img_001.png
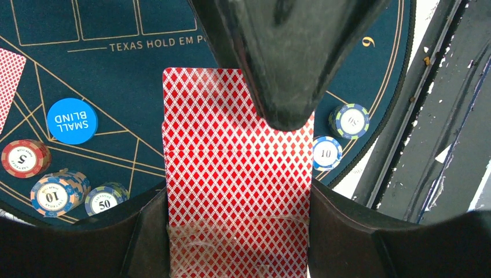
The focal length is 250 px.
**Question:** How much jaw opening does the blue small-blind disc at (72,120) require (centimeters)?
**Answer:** 5 centimeters.

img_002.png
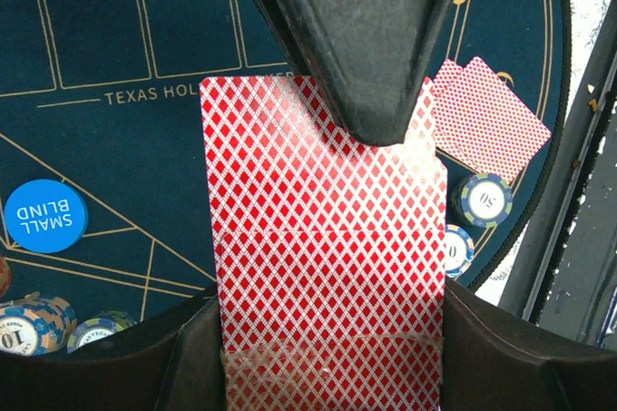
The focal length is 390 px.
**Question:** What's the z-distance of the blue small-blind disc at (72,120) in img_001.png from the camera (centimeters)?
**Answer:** 27 centimeters.

